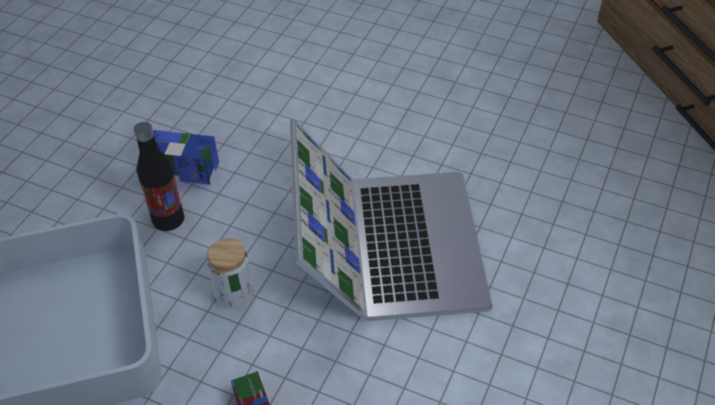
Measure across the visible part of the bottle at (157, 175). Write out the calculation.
True size ≈ 5.8 cm
Edges: (139, 181), (172, 171)
Size in the image = √((172 − 139)² + (181 − 171)²) = 34 px
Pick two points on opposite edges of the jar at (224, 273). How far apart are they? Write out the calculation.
True size ≈ 6.2 cm
Edges: (210, 276), (249, 269)
Size in the image = √((249 − 210)² + (276 − 269)²) = 40 px
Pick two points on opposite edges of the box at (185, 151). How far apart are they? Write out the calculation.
True size ≈ 9.0 cm
Edges: (182, 180), (187, 133)
Size in the image = √((187 − 182)² + (180 − 133)²) = 47 px
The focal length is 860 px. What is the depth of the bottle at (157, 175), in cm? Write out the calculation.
Distance = focal length × true size ÷ size in the image = 860 × 5.8 ÷ 34 = 146.7 cm
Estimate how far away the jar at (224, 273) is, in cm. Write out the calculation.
Distance = focal length × true size ÷ size in the image = 860 × 6.2 ÷ 40 = 133.3 cm
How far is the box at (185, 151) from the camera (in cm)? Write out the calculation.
Distance = focal length × true size ÷ size in the image = 860 × 9.0 ÷ 47 = 164.7 cm
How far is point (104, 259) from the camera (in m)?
1.53
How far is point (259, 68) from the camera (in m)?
1.88
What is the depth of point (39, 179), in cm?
167.3
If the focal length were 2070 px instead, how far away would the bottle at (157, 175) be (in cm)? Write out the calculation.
Distance = focal length × true size ÷ size in the image = 2070 × 5.8 ÷ 34 = 353.1 cm
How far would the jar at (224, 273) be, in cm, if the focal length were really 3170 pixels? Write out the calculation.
Distance = focal length × true size ÷ size in the image = 3170 × 6.2 ÷ 40 = 491.4 cm
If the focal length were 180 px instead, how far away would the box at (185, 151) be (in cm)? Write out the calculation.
Distance = focal length × true size ÷ size in the image = 180 × 9.0 ÷ 47 = 34.5 cm
